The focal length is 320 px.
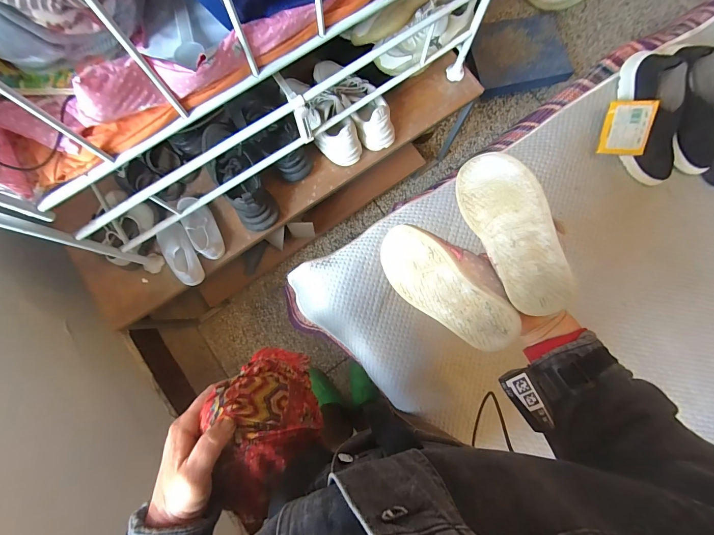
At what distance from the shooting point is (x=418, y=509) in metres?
0.17

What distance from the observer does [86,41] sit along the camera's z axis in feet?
1.37

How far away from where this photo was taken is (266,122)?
25.50 inches

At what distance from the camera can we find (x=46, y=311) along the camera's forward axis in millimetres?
913

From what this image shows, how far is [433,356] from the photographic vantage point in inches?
28.02

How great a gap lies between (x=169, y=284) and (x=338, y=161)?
0.56 metres

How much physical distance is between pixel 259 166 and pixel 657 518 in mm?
806

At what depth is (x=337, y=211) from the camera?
1.32 m

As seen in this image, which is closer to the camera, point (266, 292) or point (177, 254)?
point (177, 254)

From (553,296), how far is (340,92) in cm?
77.9

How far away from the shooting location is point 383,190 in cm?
133.1

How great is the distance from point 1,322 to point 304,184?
0.82 m

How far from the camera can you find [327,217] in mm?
1306

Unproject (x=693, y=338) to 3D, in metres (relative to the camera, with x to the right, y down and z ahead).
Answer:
(0.776, 0.164, 0.742)

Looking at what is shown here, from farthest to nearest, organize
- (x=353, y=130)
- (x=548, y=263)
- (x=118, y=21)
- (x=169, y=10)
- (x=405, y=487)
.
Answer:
(x=353, y=130) → (x=169, y=10) → (x=118, y=21) → (x=548, y=263) → (x=405, y=487)

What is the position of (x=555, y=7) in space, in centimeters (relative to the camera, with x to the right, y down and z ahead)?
(98.6, -129.5, 160.0)

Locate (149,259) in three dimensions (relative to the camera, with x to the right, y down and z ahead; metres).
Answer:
(-0.532, -0.020, 0.827)

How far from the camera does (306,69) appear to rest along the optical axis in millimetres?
912

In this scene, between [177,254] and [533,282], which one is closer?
[533,282]

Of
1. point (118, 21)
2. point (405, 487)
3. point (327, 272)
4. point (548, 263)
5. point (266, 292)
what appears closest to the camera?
point (405, 487)

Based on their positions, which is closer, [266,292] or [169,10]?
[169,10]

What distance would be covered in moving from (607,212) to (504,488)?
32.27 inches

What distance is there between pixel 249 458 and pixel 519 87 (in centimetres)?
178.4
